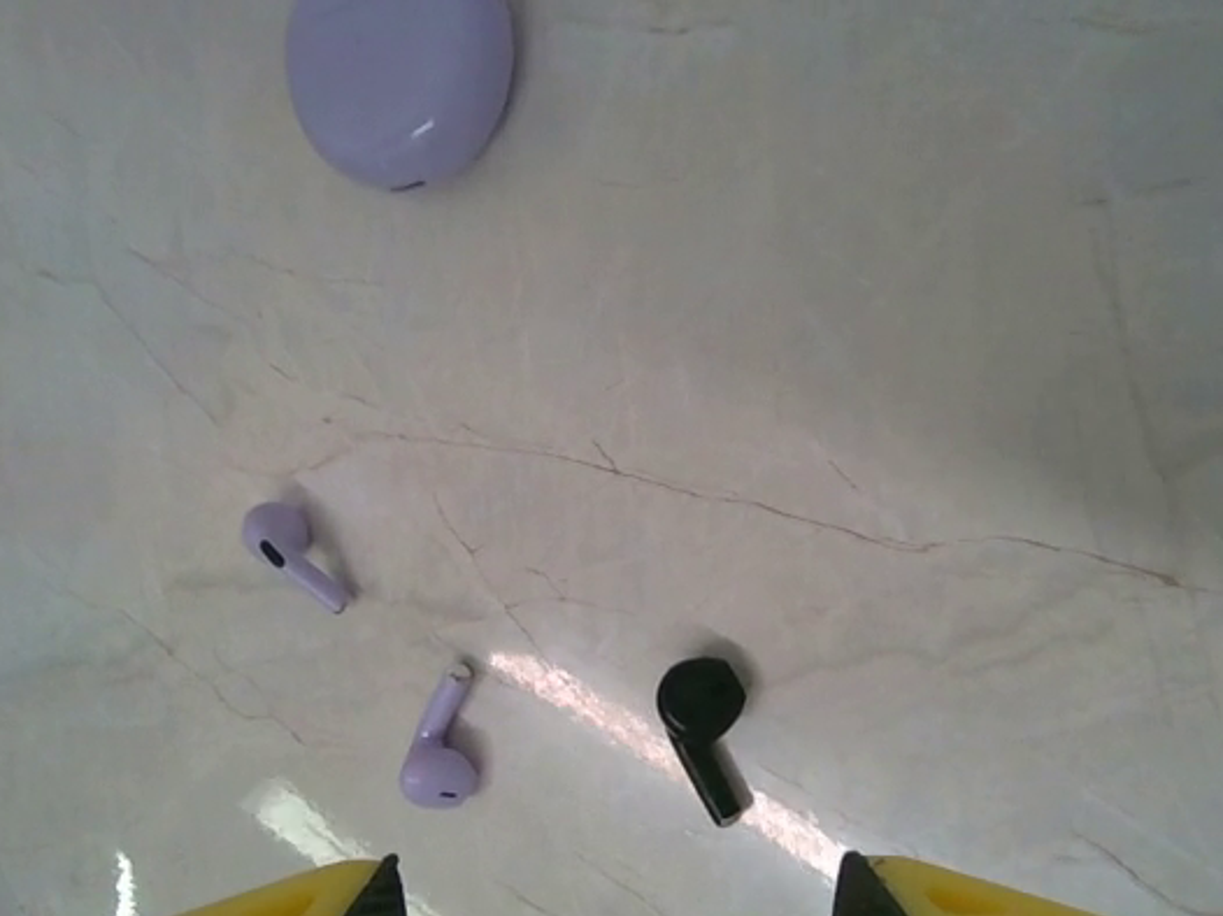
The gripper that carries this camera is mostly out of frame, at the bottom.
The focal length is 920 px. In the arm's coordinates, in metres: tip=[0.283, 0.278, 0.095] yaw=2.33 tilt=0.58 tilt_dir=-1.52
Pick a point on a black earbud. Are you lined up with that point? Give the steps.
Black earbud: at (701, 710)
Spot straight below the gripper: (818, 710)
Gap right in the image ~ -0.020 m
Gap up in the image ~ 0.001 m
Image right, in the arm's axes = (cos(yaw), sin(yaw)) = (cos(2.33), sin(2.33)) = (-0.688, 0.725)
Image up, in the arm's axes = (-sin(yaw), cos(yaw)) = (-0.725, -0.688)
Move = gap right * image right + gap up * image up = -0.020 * (-0.688, 0.725) + 0.001 * (-0.725, -0.688) = (0.013, -0.015) m
New position = tip + move = (0.283, 0.278) + (0.013, -0.015) = (0.296, 0.263) m
Distance to move = sqrt(0.013**2 + (-0.015)**2) = 0.01985 m
Lined up (within 0.02 m)? 0.01985 < 0.02, so yes
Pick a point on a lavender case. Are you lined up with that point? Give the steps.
Lavender case: at (401, 87)
Spot straight below the gripper: (818, 710)
Gap right in the image ~ -0.073 m
Gap up in the image ~ 0.116 m
Image right, in the arm's axes = (cos(yaw), sin(yaw)) = (cos(2.33), sin(2.33)) = (-0.688, 0.725)
Image up, in the arm's axes = (-sin(yaw), cos(yaw)) = (-0.725, -0.688)
Move = gap right * image right + gap up * image up = -0.073 * (-0.688, 0.725) + 0.116 * (-0.725, -0.688) = (-0.034, -0.133) m
New position = tip + move = (0.283, 0.278) + (-0.034, -0.133) = (0.249, 0.145) m
Distance to move = sqrt((-0.034)**2 + (-0.133)**2) = 0.137 m
Lined up (within 0.02 m)? 0.137 >= 0.02, so no
